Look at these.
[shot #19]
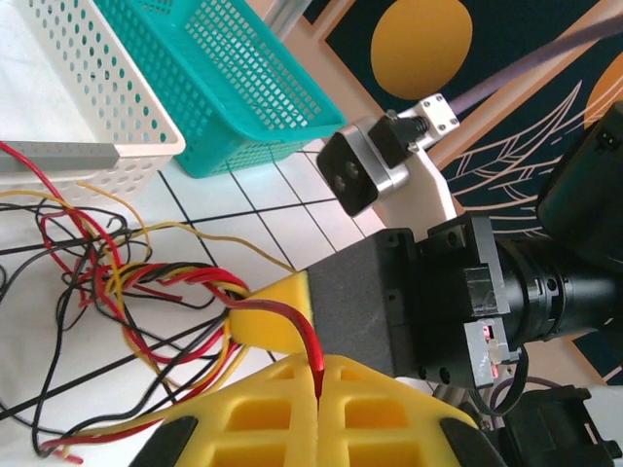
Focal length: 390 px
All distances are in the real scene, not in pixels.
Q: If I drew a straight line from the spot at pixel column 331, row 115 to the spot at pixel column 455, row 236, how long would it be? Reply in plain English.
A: Straight-line distance, the spot at pixel column 331, row 115 to the spot at pixel column 455, row 236: 42.3 centimetres.
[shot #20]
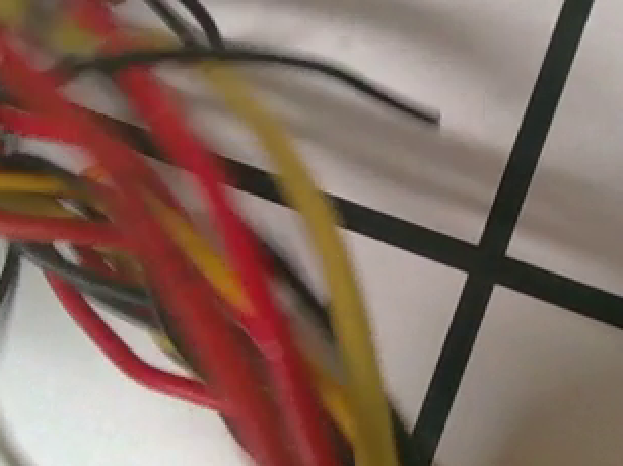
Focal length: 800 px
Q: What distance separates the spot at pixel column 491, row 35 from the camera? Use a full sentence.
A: The distance from the camera to the spot at pixel column 491, row 35 is 10.8 centimetres.
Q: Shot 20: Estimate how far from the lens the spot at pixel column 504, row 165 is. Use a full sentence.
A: The camera sees the spot at pixel column 504, row 165 at a depth of 10.5 centimetres.
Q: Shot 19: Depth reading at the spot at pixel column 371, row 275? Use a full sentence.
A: In camera coordinates, the spot at pixel column 371, row 275 has a depth of 16.0 centimetres.
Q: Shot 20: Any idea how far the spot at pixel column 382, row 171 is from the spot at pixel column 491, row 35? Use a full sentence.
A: Measured point to point, the spot at pixel column 382, row 171 and the spot at pixel column 491, row 35 are 2.4 centimetres apart.
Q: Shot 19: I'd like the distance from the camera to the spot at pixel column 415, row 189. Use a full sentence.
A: From where the picture was taken, the spot at pixel column 415, row 189 is about 19.0 centimetres away.
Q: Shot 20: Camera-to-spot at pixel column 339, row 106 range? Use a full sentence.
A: The distance between the lens and the spot at pixel column 339, row 106 is 11.7 centimetres.
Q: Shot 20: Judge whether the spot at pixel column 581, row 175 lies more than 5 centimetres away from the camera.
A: Yep
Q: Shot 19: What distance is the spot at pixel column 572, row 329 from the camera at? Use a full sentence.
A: Seen from the camera, the spot at pixel column 572, row 329 lies at a depth of 18.8 centimetres.
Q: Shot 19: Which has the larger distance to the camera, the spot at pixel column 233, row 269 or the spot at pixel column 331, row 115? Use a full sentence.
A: Given the spot at pixel column 233, row 269 and the spot at pixel column 331, row 115, the farther one from the lens is the spot at pixel column 331, row 115.
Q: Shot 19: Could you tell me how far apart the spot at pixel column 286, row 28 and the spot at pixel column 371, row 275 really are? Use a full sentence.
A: Measured point to point, the spot at pixel column 286, row 28 and the spot at pixel column 371, row 275 are 77.3 centimetres apart.
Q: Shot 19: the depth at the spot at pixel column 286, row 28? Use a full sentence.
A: The picture puts the spot at pixel column 286, row 28 at a depth of 78.8 centimetres.
